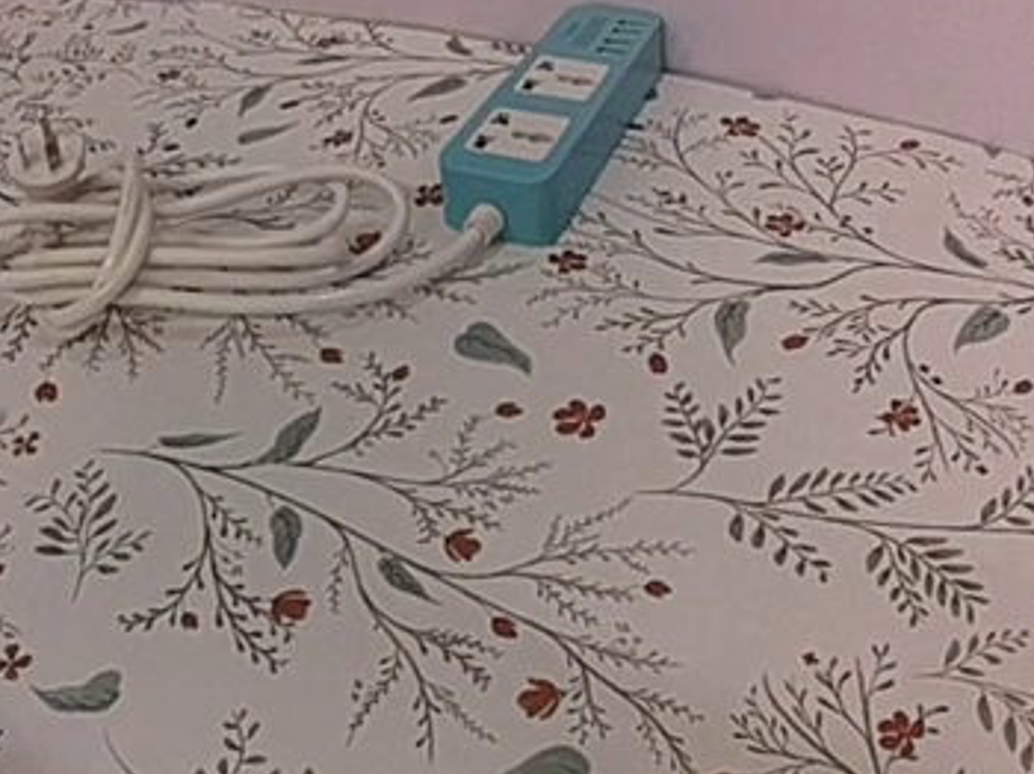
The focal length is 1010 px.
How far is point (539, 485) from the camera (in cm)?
30.5
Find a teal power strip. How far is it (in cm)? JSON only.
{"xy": [527, 158], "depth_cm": 38.1}
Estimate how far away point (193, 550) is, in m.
0.305
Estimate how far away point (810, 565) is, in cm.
26.9
